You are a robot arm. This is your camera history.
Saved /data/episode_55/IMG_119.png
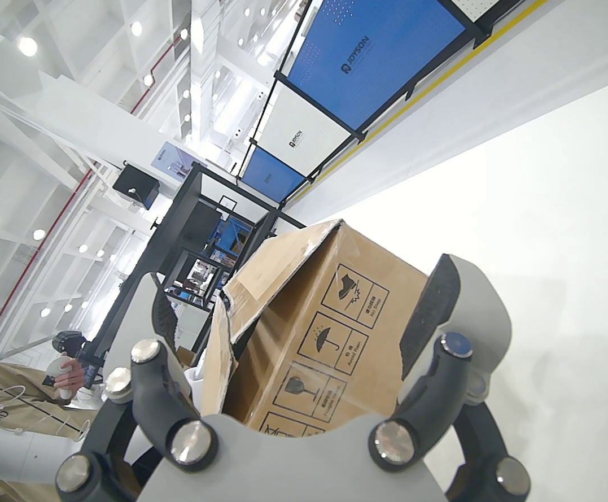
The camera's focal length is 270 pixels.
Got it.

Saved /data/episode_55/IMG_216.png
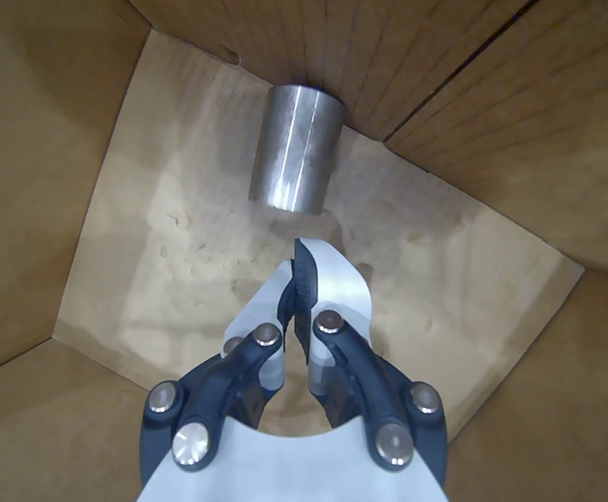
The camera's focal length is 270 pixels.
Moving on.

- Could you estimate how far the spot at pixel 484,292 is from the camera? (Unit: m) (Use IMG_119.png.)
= 0.08
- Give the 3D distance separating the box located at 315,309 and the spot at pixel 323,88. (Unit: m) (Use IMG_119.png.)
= 3.09
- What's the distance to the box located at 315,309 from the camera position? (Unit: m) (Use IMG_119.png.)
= 0.19
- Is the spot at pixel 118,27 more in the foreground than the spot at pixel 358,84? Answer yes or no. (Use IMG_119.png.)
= no
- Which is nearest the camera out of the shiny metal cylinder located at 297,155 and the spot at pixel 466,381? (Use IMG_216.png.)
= shiny metal cylinder located at 297,155
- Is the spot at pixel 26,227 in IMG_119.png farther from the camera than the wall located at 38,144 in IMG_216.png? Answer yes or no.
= yes
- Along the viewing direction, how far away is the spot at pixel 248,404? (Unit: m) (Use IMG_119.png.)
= 0.19
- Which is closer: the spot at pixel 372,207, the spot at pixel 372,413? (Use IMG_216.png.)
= spot at pixel 372,413
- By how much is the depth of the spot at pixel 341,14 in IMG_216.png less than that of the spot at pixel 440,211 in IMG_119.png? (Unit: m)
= 0.29
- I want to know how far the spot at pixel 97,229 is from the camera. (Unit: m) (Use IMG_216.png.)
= 0.18
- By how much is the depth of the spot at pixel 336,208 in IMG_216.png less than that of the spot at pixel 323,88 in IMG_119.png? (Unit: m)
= 2.60
